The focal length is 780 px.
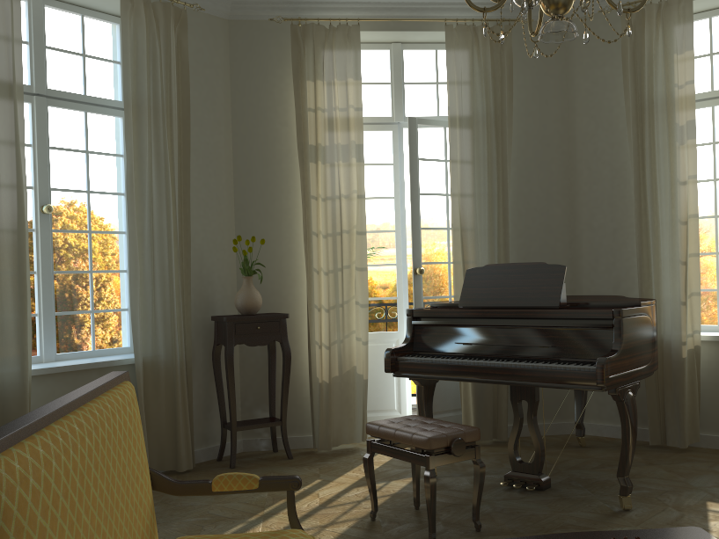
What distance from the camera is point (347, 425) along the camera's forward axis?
6293mm

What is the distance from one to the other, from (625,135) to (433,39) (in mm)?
1813

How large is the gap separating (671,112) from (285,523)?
160 inches

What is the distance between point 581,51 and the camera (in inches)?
255

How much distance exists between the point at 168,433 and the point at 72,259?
4.63ft

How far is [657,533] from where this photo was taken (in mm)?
2546

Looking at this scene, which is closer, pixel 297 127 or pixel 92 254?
pixel 92 254

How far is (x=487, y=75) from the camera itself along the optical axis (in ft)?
20.8

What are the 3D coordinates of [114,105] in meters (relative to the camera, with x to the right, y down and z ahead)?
(-1.82, -1.22, 5.91)

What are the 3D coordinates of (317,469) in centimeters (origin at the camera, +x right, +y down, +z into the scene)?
(-30, 145, 561)

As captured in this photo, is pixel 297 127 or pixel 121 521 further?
pixel 297 127

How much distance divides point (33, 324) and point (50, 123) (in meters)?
1.40

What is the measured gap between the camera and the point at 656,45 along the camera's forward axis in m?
5.91

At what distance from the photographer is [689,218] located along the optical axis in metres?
5.73

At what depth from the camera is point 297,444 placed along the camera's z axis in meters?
6.34

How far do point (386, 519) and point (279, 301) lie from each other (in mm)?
2416

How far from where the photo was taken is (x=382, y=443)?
169 inches

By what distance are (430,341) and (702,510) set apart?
189 centimetres

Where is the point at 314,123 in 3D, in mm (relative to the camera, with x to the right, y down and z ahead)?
(-353, -1155, 6208)

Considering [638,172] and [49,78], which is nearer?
[49,78]

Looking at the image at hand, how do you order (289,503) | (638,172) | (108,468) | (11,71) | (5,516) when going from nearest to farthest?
1. (5,516)
2. (108,468)
3. (289,503)
4. (11,71)
5. (638,172)

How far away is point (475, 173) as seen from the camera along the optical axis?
20.7ft

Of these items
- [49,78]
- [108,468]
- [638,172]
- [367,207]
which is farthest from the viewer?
[367,207]
